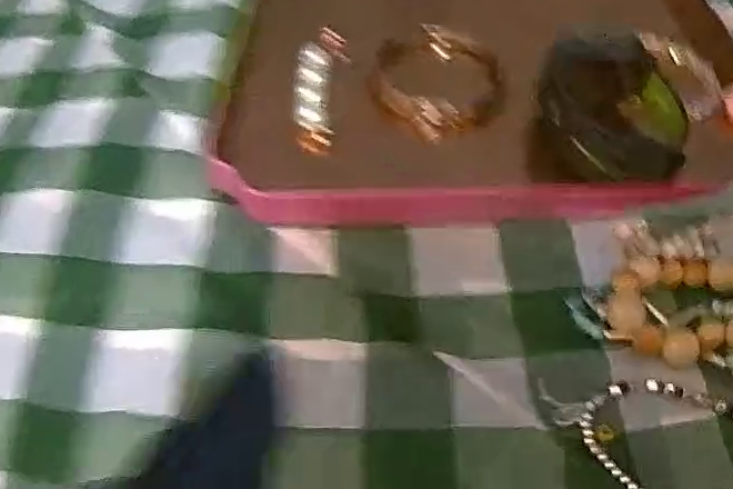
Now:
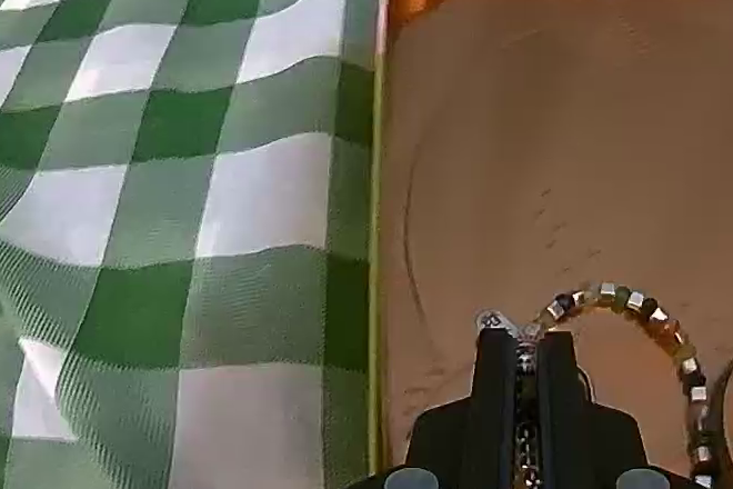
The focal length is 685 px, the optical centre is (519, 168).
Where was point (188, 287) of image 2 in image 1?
[175, 17]
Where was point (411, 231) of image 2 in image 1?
[272, 10]
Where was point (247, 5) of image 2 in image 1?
out of view
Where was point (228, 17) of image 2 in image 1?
out of view
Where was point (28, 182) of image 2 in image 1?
out of view
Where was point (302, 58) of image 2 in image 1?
out of view
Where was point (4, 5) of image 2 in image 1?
out of view
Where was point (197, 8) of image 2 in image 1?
out of view
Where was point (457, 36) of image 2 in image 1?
out of view
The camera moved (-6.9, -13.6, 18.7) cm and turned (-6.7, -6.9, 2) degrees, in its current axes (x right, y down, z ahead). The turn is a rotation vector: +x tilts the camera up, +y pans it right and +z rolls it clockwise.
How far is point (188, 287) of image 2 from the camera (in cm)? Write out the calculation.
Match in image 1: (175, 17)
Lens distortion: too large to triangulate
Estimated depth ~ 13.8 cm
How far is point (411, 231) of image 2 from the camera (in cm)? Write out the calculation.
Match in image 1: (272, 10)
Lens distortion: too large to triangulate
Estimated depth ~ 15.8 cm
